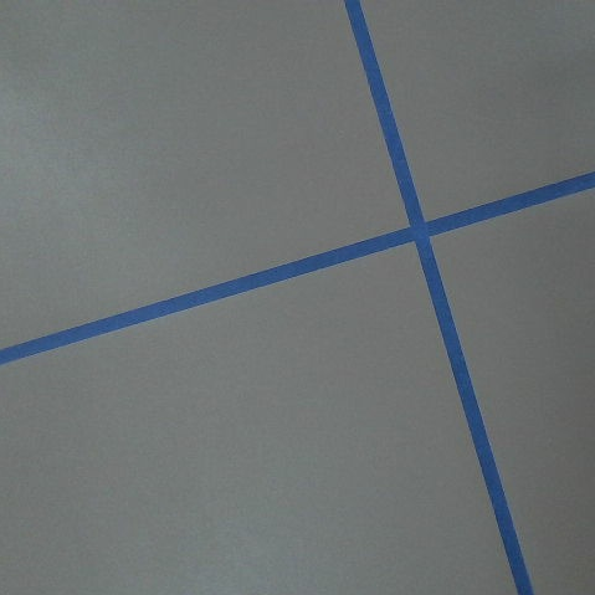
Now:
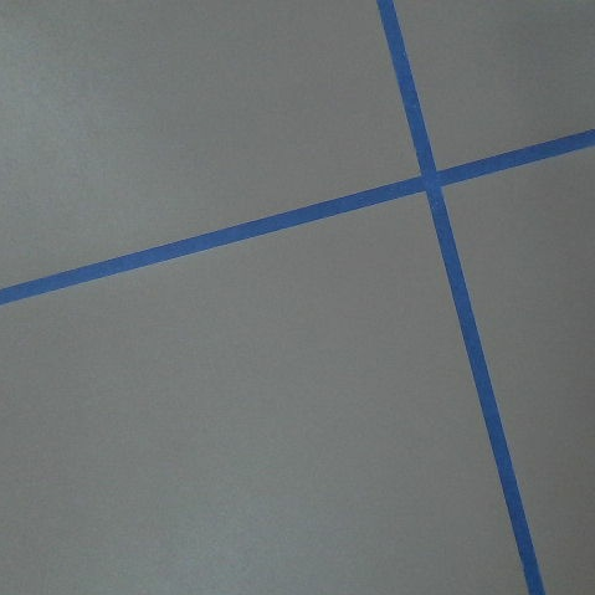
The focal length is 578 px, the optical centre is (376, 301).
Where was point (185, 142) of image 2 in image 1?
[186, 201]
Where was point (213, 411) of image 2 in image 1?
[217, 458]
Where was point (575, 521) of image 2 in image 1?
[571, 556]
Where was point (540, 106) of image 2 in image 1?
[521, 157]
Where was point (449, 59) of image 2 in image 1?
[432, 116]
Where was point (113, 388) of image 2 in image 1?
[122, 437]
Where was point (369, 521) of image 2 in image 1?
[370, 561]
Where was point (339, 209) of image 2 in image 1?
[333, 260]
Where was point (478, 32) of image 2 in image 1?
[460, 90]
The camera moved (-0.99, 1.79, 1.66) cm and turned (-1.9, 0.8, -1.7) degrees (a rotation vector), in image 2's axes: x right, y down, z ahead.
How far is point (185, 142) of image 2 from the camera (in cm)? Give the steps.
Same point in image 1: (186, 201)
Lens distortion: small
Without the rotation = (186, 201) rotated by (1.9, -0.8, 1.7) degrees = (179, 175)
Disparity in y = 175 - 142 = 33 px
Pixels from centre = 175 - 301 = -126 px
Depth = (focal length * move down - pixels from centre * move ahead) / disparity = (578 * 1.79 - (-126) * 1.66) / 33 = (1034.62 - (-209.16)) / 33 = 1243.78 / 33 = 37.7 cm
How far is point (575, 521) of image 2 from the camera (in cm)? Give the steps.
Same point in image 1: (571, 556)
Lens distortion: small
Without the rotation = (571, 556) rotated by (1.9, -0.8, 1.7) degrees = (552, 538)
Disparity in x = 552 - 575 = -23 px
Pixels from centre = 552 - 376 = 176 px
Depth = (focal length * move right - pixels from centre * move ahead) / disparity = (578 * (-0.99) - 176 * 1.66) / (-23) = (-572.22 - 292.16) / (-23) = -864.38 / (-23) = 37.6 cm
